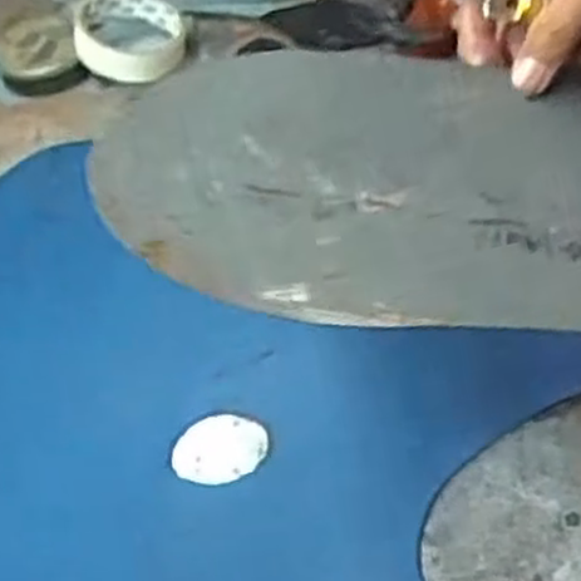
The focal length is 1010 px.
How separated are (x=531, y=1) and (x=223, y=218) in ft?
0.671

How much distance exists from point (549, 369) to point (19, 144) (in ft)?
1.420

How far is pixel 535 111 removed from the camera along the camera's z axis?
0.508 m

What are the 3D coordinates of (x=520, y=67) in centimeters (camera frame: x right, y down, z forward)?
(10.9, -10.5, 50.6)

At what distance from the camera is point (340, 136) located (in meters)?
0.452

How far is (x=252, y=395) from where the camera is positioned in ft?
1.839

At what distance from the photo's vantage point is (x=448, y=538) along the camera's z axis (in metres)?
0.493

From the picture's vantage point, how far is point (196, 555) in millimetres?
516

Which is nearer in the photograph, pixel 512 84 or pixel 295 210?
pixel 295 210

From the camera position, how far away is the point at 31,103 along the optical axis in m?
0.796

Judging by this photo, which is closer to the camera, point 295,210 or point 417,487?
point 295,210

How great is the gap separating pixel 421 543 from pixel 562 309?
5.44 inches

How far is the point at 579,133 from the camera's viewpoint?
0.514 metres

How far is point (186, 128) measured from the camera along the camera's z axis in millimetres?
426

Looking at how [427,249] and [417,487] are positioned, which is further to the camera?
[417,487]

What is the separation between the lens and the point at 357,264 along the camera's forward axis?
419 mm

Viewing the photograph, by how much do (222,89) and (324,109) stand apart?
0.153 feet

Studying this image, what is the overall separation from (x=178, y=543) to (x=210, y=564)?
0.079ft

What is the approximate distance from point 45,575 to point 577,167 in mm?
341

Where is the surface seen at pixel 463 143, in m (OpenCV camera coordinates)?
(0.078, -0.066, 0.475)

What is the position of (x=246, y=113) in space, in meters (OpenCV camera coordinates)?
(-0.019, -0.074, 0.442)
